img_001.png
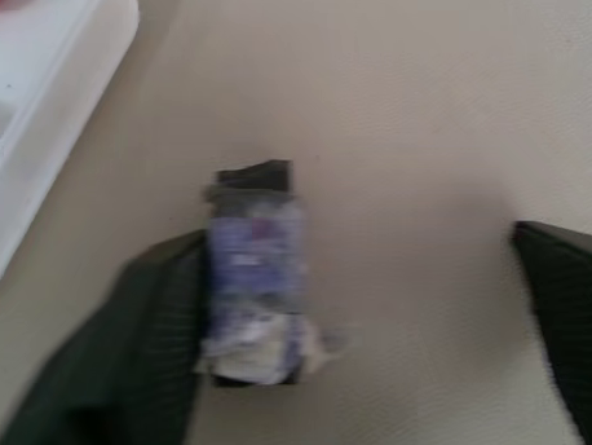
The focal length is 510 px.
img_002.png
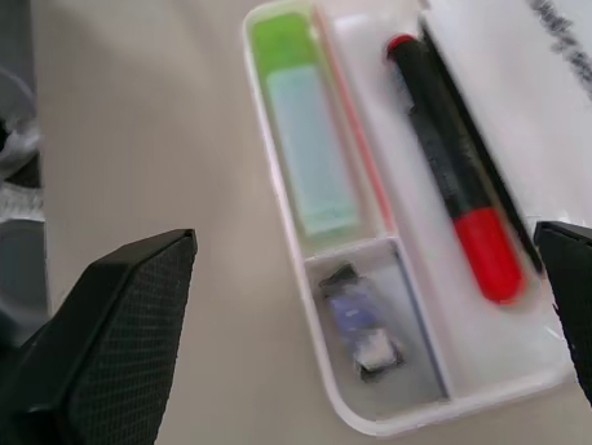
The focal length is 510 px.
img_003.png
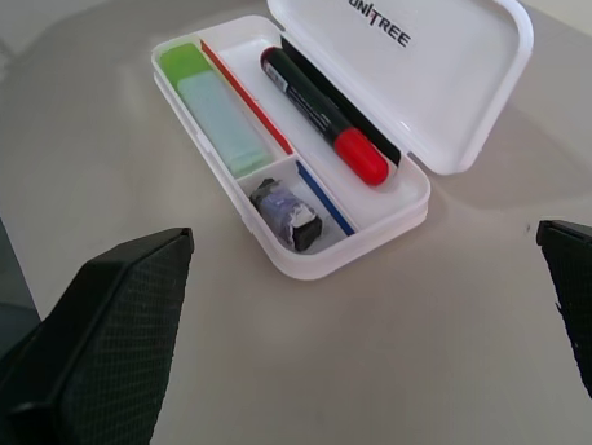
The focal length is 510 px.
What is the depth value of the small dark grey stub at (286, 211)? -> 0.254 m
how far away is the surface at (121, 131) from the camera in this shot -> 0.325 m
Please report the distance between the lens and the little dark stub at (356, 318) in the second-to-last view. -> 0.185 m
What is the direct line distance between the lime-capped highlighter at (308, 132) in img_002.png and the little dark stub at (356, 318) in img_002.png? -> 0.096 m
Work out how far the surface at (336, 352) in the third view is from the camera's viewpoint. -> 0.227 m
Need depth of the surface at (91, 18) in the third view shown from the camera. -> 0.406 m
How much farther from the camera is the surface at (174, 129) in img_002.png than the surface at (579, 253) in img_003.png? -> 0.166 m
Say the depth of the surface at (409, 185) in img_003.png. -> 0.282 m
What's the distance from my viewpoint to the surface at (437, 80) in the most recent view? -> 0.255 m
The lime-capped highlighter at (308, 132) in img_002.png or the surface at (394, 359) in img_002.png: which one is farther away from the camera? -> the lime-capped highlighter at (308, 132) in img_002.png
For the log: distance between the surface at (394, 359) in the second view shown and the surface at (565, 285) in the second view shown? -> 0.103 m
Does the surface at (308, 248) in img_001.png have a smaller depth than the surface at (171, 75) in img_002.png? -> yes
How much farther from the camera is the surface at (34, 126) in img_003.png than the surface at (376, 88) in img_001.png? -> 0.221 m
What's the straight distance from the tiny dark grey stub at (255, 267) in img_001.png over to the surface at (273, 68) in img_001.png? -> 0.047 m
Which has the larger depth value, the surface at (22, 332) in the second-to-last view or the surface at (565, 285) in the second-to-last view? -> the surface at (22, 332) in the second-to-last view
